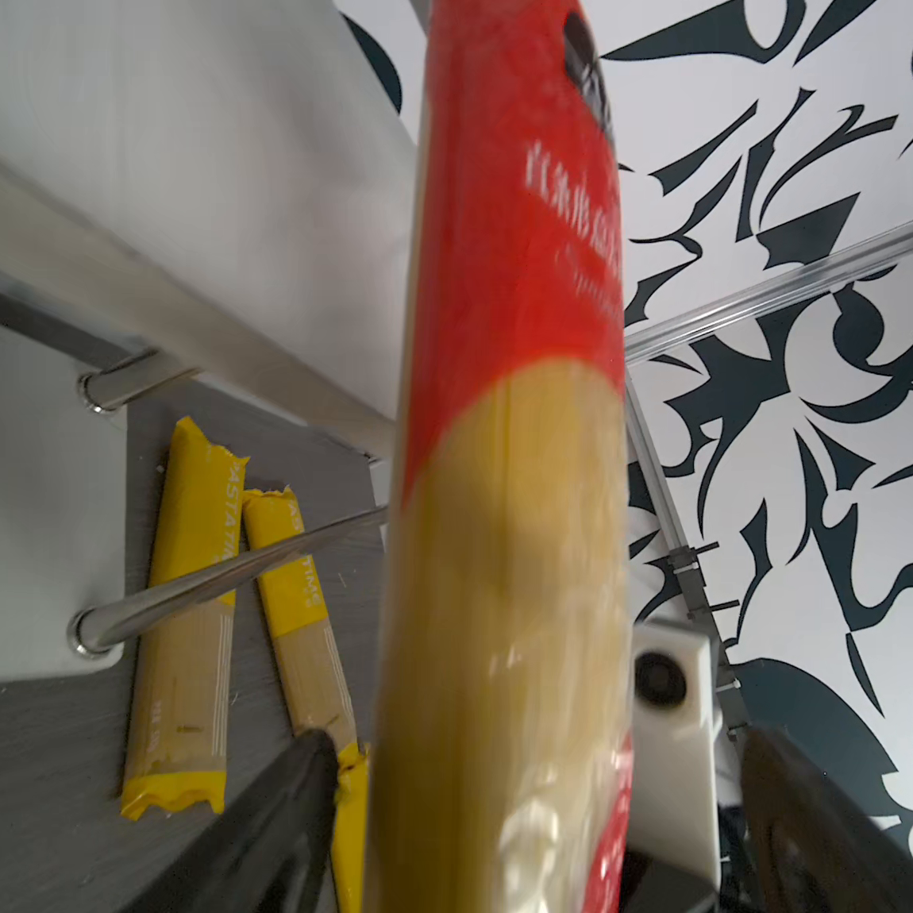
### Is the gap between the fingertips and the long yellow packet near (x=179, y=709) smaller than 70 cm?
yes

